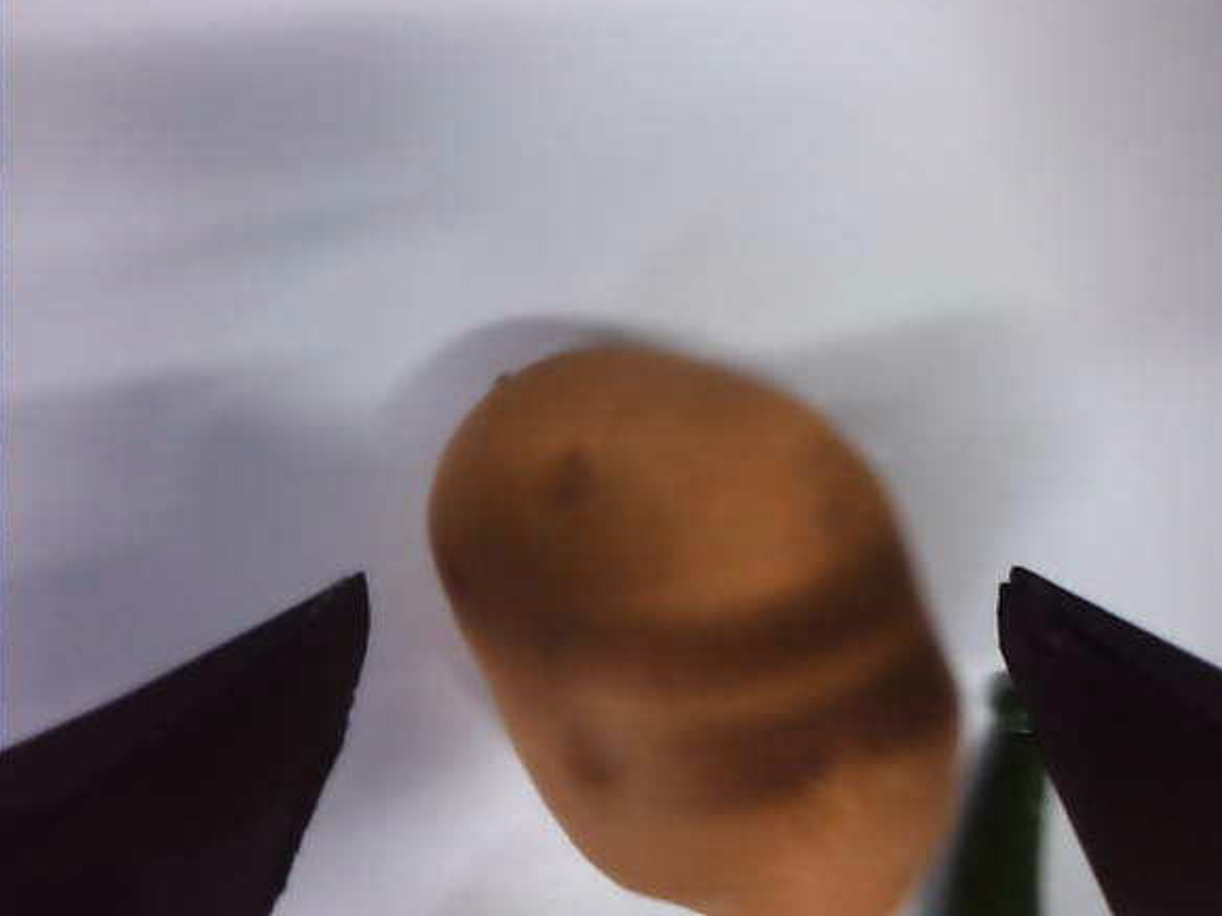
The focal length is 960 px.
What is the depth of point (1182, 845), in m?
0.071
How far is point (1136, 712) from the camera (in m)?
0.089
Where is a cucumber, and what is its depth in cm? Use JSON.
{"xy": [1001, 811], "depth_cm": 10.1}
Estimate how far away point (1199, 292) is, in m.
0.220
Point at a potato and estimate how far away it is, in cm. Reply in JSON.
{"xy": [695, 632], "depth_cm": 12.3}
